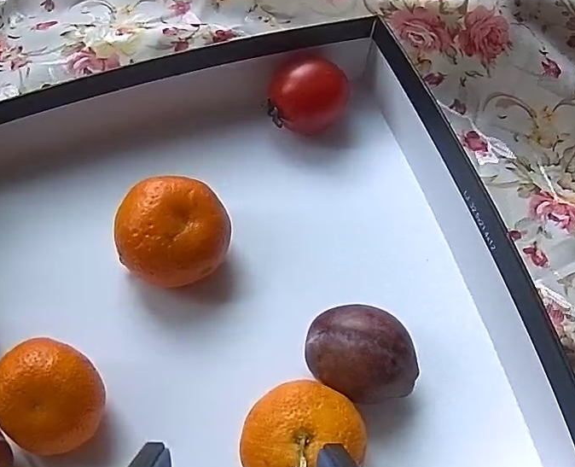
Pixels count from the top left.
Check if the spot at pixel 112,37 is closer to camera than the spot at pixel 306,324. No
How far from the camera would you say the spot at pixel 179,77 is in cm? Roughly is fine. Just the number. 27
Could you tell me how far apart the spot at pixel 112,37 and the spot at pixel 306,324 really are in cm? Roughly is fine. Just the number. 17
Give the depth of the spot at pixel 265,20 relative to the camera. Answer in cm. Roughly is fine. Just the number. 33
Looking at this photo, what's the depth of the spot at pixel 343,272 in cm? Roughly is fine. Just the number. 26
